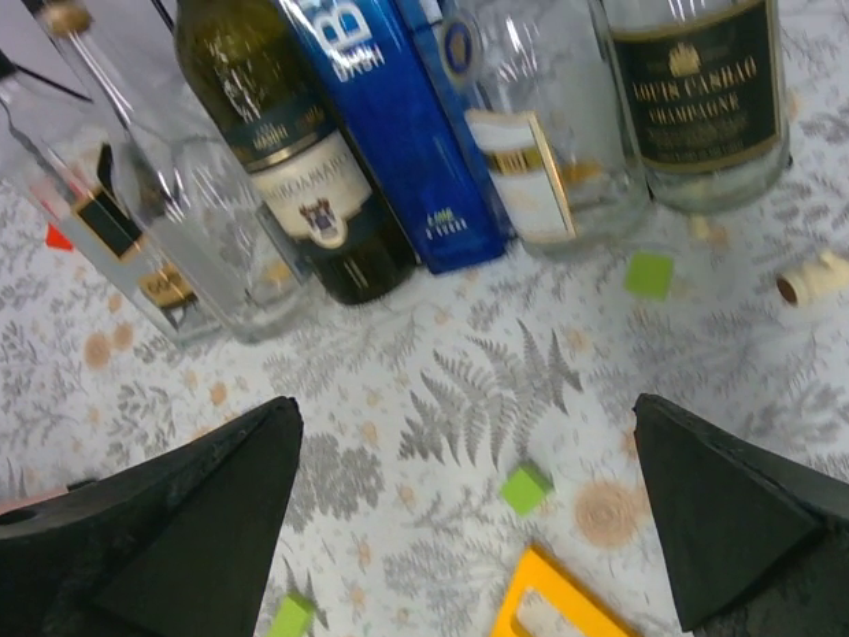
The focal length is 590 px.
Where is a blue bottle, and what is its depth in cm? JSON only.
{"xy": [349, 30], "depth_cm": 31.7}
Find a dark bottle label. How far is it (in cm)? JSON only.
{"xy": [700, 78], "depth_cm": 30.0}
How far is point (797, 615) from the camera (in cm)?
7.5
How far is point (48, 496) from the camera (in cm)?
62.1
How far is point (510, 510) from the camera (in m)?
0.43
